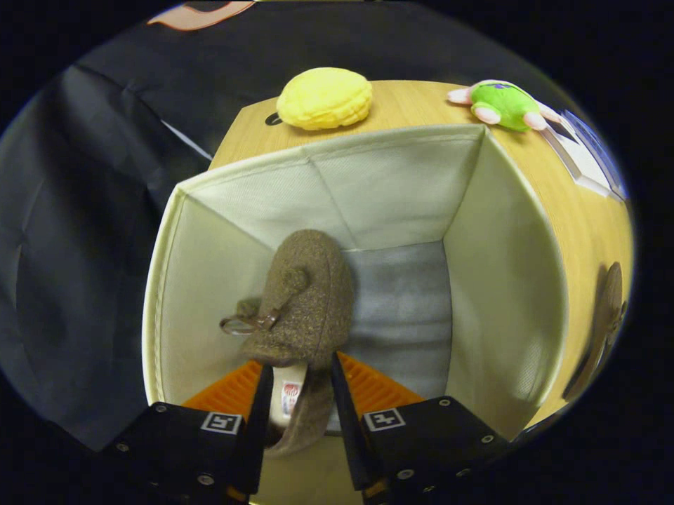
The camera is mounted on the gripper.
### Tell me the distance from the viewpoint to the storage box near (195, 280). I need it in cm.
Approx. 13.1 cm

### Work out how far the yellow bun-shaped toy near (325, 99) is from the camera's viewpoint. I need it in cm.
Approx. 25.6 cm

### How much distance lies between the storage box near (195, 280) and the yellow bun-shaped toy near (325, 99), point to point? I need it in cm.
Approx. 31.1 cm

### Next, the distance between the point at (207, 243) and the point at (206, 339). I need it in cm.
Approx. 7.9 cm

### How far into the scene is the point at (420, 193), counting from the camera? I need it in cm.
Approx. 14.3 cm

